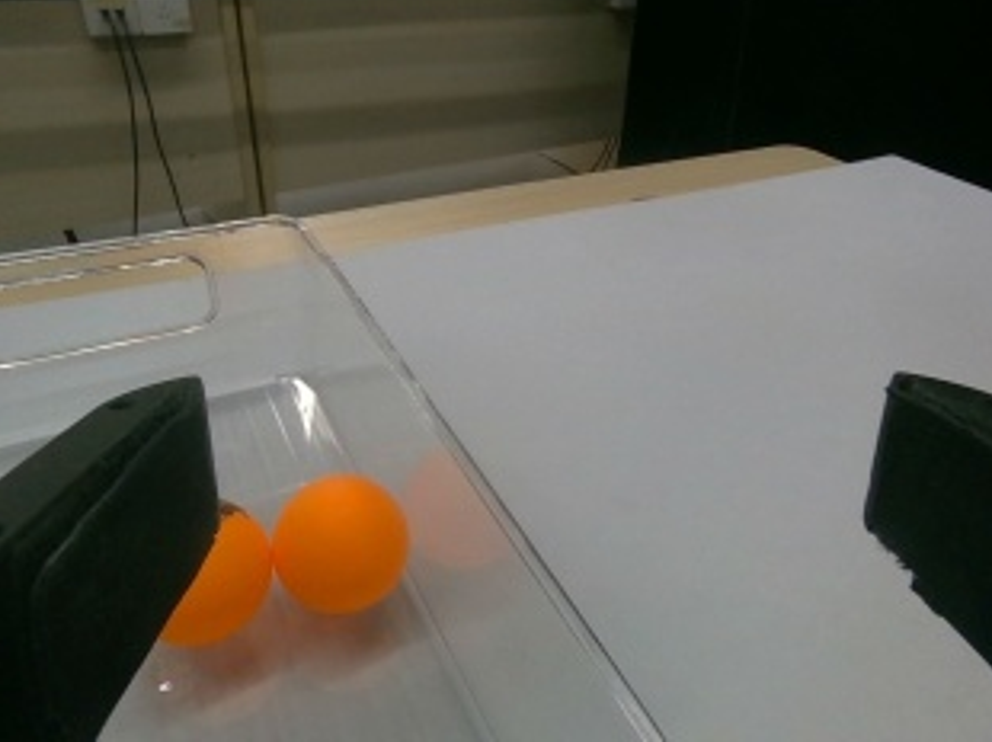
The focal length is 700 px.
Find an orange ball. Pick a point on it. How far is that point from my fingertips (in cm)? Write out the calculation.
Where the fingertips would meet: pixel (530, 404), depth ≈ 11.4 cm
Orange ball: pixel (340, 535), depth ≈ 19.4 cm
Forward = object depth − fingertip depth = 19.4 − 11.4 = 8.0 cm
Right of the fingertips ≈ -4.6 cm
Down from the fingertips ≈ 4.2 cm
Distance = √(forward² + right² + down²) = √(8.0² + (-4.6)² + 4.2²) = 10.1 cm
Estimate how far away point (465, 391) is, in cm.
31.4
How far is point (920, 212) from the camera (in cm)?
51.3
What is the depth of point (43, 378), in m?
0.269
